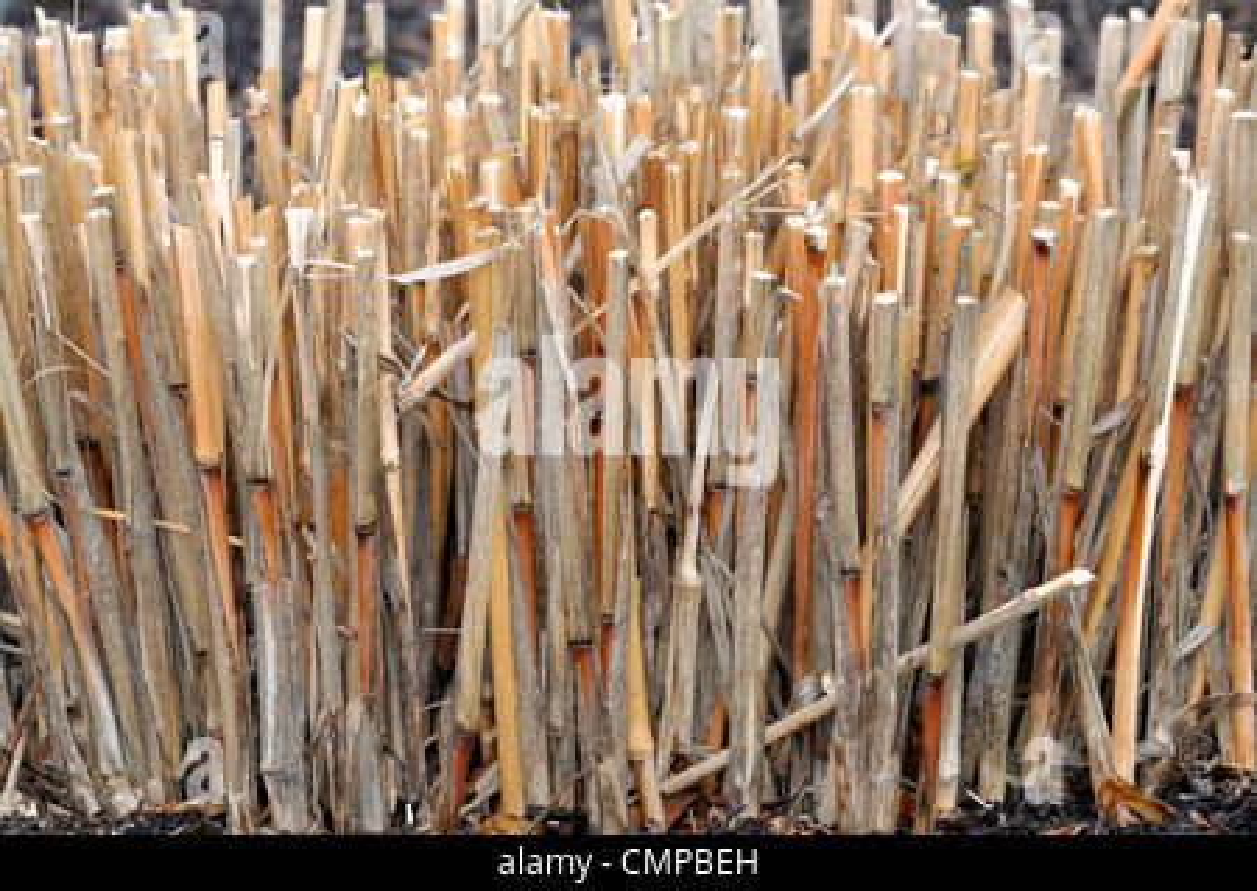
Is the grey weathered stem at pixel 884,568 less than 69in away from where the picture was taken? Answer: Yes.
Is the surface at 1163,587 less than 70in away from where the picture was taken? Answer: Yes.
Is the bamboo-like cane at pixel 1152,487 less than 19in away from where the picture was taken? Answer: No.
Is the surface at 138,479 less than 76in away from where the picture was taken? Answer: Yes.
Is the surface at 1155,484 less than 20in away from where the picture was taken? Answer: No.
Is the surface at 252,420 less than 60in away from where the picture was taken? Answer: Yes.
